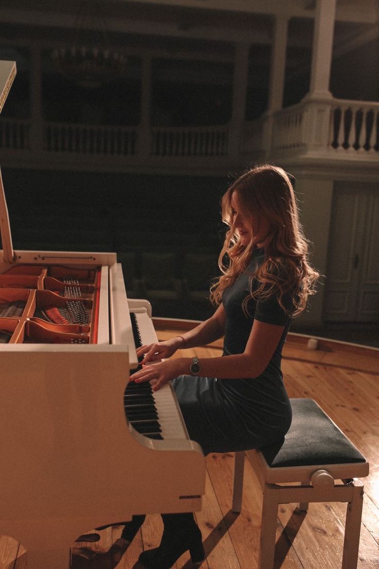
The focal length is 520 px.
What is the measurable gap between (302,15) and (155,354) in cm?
689

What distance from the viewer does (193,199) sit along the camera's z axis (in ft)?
26.4

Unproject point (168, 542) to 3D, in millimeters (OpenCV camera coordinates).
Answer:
(-68, 825, 1673)

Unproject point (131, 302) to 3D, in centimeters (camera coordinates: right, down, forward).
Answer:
(-28, 9, 248)

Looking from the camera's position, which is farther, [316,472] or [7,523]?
[316,472]

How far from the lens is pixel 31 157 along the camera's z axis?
7266 millimetres

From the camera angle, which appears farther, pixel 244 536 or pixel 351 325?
pixel 351 325

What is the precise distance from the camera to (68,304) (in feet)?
6.72

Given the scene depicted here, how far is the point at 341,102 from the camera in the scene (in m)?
6.52

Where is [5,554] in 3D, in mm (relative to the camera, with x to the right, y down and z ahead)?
(-646, 950, 1842)

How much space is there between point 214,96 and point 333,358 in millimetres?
6077

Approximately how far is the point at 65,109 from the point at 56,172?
59.4 inches

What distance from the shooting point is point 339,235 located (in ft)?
22.5

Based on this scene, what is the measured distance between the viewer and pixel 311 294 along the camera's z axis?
174 cm

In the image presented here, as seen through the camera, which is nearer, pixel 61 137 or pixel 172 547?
pixel 172 547

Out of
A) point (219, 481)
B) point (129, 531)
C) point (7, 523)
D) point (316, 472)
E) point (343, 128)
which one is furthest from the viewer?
point (343, 128)

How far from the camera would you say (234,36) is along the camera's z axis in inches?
308

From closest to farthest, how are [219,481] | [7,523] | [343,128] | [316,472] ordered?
[7,523] < [316,472] < [219,481] < [343,128]

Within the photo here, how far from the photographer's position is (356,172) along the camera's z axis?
6.57 meters

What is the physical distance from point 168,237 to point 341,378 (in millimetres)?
3891

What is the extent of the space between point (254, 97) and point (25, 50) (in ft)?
12.8

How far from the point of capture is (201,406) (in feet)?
5.43

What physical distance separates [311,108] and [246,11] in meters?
1.67
